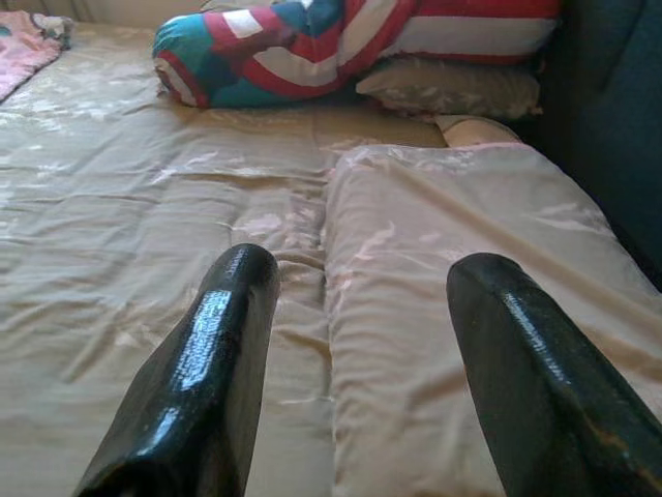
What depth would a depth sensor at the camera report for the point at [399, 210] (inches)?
22.5 inches.
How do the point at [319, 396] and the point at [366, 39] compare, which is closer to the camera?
The point at [319, 396].
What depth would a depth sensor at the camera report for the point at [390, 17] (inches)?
32.9 inches.
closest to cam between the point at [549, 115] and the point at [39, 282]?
The point at [39, 282].
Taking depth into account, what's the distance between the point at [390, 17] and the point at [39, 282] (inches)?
30.7 inches.
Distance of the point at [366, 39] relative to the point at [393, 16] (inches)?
2.8 inches.
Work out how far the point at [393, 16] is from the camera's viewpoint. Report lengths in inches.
32.8 inches.
